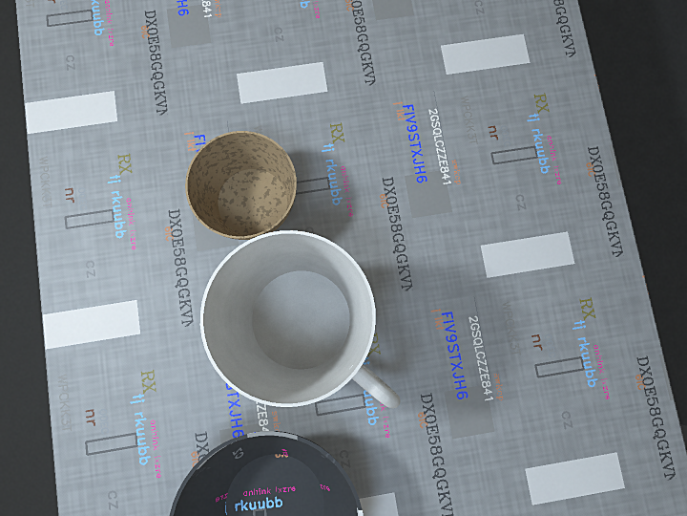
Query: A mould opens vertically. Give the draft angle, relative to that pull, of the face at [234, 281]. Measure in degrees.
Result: 3
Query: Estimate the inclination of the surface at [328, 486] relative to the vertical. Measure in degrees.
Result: 35
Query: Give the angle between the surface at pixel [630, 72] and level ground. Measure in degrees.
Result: 90
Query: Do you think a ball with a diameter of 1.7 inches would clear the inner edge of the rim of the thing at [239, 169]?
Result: Yes
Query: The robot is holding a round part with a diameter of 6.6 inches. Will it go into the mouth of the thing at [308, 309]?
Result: No
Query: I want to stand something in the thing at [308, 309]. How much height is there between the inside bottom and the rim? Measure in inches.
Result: 5.0
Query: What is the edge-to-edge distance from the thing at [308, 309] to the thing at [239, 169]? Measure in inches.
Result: 0.8
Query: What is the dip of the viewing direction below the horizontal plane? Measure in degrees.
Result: 82
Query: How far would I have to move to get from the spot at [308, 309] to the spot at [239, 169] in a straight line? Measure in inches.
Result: 5.2
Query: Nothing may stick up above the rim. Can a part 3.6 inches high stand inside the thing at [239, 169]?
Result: No
